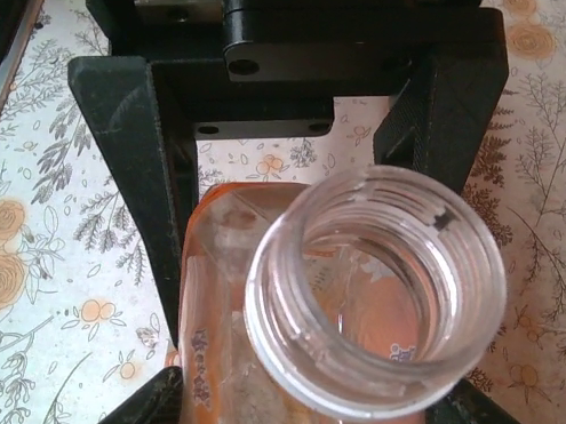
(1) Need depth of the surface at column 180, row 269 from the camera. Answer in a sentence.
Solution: From the lens, the surface at column 180, row 269 is about 11.9 centimetres away.
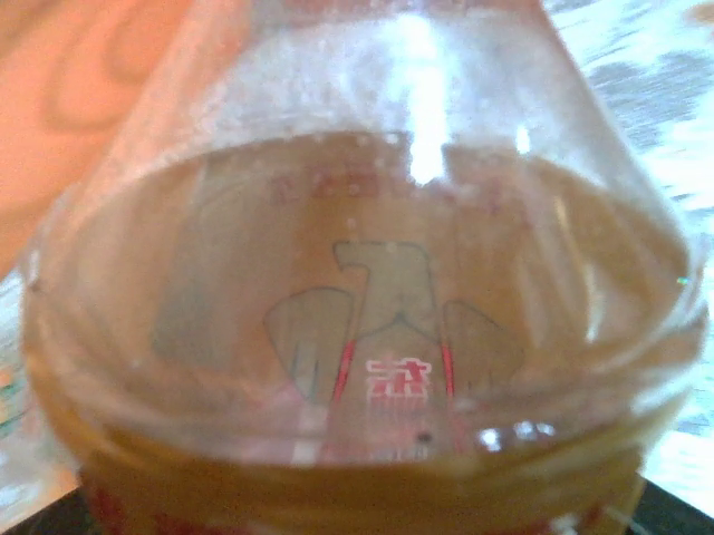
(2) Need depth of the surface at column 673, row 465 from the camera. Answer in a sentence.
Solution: From the lens, the surface at column 673, row 465 is about 16.8 centimetres away.
